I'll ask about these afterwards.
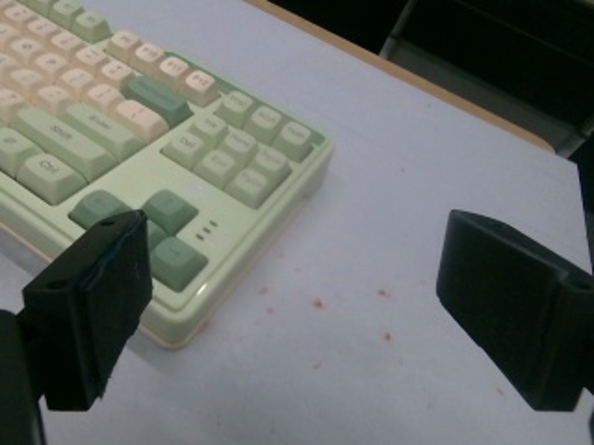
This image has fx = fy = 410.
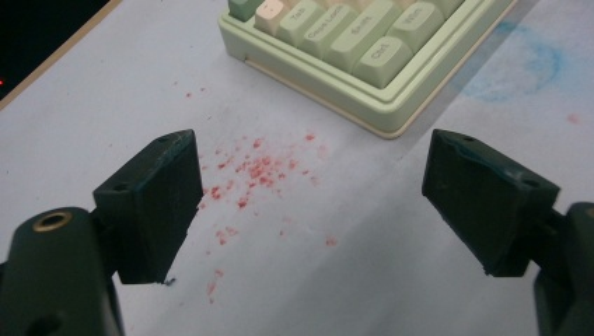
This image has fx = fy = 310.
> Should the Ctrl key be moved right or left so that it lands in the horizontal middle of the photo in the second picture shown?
left
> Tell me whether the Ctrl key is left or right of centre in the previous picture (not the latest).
left
